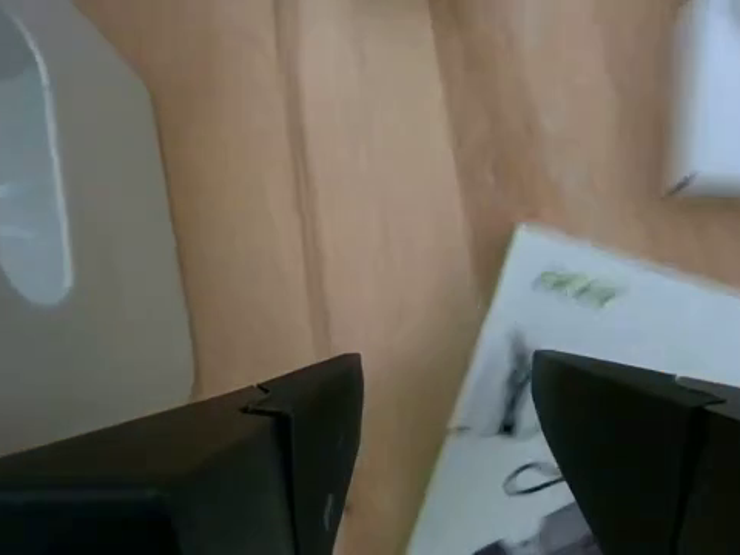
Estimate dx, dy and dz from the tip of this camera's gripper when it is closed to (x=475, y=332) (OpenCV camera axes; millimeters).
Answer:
(15, -4, 35)

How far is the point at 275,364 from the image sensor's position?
0.15 meters

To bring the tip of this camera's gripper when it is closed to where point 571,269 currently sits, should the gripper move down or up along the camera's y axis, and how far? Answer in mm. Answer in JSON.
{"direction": "up", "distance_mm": 23}

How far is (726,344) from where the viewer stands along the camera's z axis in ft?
0.40

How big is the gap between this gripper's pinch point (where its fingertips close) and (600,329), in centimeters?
4.8

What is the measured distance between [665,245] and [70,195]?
0.502 ft

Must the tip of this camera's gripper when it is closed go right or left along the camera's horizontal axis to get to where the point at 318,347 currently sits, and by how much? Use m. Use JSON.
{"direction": "left", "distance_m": 0.031}

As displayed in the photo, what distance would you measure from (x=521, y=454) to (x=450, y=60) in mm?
118

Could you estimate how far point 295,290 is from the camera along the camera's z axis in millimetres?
153

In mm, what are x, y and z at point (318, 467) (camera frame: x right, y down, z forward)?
(-7, 28, 73)

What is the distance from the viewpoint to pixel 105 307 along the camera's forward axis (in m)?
0.12

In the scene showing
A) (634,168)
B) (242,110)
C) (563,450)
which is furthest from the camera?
(242,110)

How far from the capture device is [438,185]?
0.15 metres

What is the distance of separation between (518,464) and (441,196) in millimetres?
79

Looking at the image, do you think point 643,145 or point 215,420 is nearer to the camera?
point 215,420

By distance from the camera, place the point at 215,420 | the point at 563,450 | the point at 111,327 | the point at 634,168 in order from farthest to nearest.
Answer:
the point at 634,168
the point at 111,327
the point at 563,450
the point at 215,420

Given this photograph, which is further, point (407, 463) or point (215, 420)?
point (407, 463)

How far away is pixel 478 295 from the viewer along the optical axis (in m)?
0.14

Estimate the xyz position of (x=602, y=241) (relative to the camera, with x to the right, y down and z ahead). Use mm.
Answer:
(67, -10, 140)

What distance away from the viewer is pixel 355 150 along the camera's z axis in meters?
0.16

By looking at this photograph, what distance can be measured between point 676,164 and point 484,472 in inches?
4.11

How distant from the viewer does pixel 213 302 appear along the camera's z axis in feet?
0.52

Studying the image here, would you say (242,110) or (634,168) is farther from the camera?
(242,110)

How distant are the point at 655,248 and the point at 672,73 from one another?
5.3cm

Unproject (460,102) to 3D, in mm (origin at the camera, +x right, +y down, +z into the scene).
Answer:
(28, -54, 152)

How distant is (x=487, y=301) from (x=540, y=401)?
48 millimetres

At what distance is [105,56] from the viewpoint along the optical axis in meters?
0.14
